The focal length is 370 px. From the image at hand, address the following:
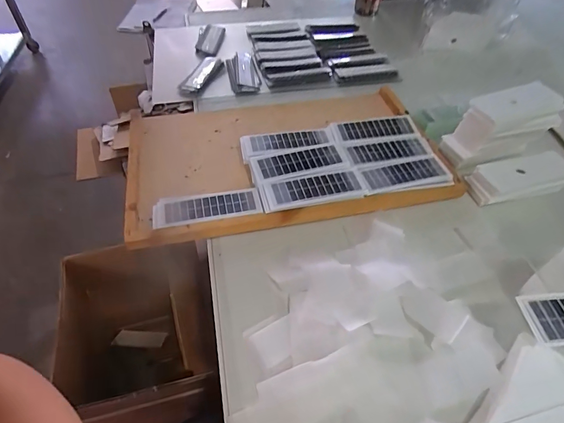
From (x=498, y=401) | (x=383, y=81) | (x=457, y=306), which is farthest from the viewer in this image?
(x=383, y=81)

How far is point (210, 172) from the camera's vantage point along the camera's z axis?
24.66 inches

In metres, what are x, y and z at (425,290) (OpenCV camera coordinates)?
(0.169, 0.093, 0.441)

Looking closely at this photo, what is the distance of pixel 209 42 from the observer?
93.2 centimetres

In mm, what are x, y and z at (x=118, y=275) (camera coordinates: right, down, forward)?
(-356, 139, 815)

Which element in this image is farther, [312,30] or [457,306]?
[312,30]

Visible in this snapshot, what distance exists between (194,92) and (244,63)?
16.8cm

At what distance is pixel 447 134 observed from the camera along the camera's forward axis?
655 millimetres

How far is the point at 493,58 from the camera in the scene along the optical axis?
39.09 inches

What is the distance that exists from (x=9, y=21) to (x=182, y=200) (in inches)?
97.09

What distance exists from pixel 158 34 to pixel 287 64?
0.512m

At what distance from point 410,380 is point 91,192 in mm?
1565

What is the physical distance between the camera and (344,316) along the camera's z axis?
428mm

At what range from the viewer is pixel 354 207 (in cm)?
55.1

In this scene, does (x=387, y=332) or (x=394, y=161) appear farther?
(x=394, y=161)

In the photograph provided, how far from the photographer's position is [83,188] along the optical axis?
1604mm

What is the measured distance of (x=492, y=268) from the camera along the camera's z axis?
497 millimetres

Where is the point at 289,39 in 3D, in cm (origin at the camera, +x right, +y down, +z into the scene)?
(2.0, -43.5, 94.7)

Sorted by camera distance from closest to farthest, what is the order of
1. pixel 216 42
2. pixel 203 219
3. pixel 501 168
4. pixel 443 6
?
pixel 203 219 → pixel 501 168 → pixel 216 42 → pixel 443 6

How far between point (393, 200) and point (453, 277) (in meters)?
0.141

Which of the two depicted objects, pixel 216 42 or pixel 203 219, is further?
pixel 216 42

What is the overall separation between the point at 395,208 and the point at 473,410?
281mm

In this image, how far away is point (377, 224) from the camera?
50.9cm
